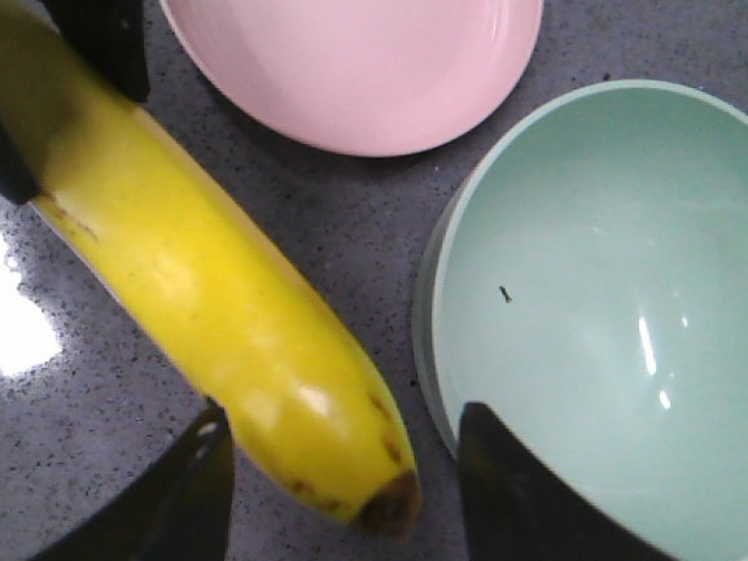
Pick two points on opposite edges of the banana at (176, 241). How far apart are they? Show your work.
Physical span: about 3.8 cm
Opposite edges: (118, 300), (226, 193)
Span in pixels = sqrt((226 - 118)^2 + (300 - 193)^2) = 152 px
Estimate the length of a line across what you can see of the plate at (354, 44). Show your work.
Physical span: about 16.1 cm
Opposite edges: (198, 68), (525, 68)
Span in pixels = 525 - 198 = 327 px
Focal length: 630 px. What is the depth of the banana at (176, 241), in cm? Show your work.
Distance from the camera = focal length * physical span / span in pixels = 630 * 3.8 / 152 = 15.8 cm
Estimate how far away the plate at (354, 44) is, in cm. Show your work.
Distance from the camera = focal length * physical span / span in pixels = 630 * 16.1 / 327 = 31.0 cm
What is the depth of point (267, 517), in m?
0.295
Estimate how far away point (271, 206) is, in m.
0.307
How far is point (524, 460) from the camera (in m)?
0.093
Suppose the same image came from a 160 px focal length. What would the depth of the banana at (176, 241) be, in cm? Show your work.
Distance from the camera = focal length * physical span / span in pixels = 160 * 3.8 / 152 = 4.0 cm
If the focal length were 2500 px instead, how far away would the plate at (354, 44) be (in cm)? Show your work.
Distance from the camera = focal length * physical span / span in pixels = 2500 * 16.1 / 327 = 123.1 cm
